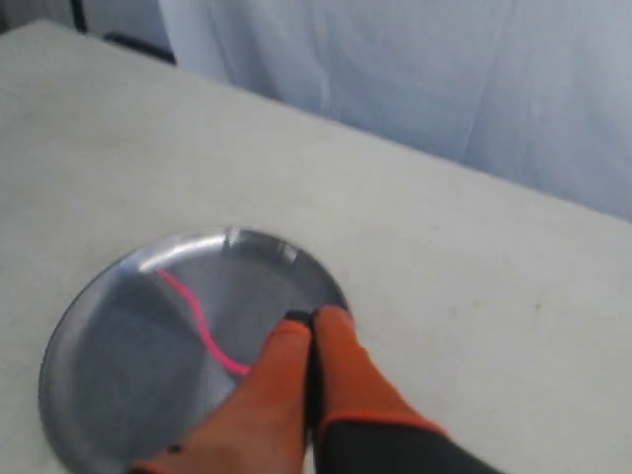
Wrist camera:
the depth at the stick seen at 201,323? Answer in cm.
around 46.6cm
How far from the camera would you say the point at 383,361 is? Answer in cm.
around 43.9cm
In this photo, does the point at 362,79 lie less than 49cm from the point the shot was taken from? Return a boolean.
false
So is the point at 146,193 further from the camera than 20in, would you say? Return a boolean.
true
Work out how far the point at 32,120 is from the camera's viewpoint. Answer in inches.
around 29.0in
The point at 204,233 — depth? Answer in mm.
around 533mm
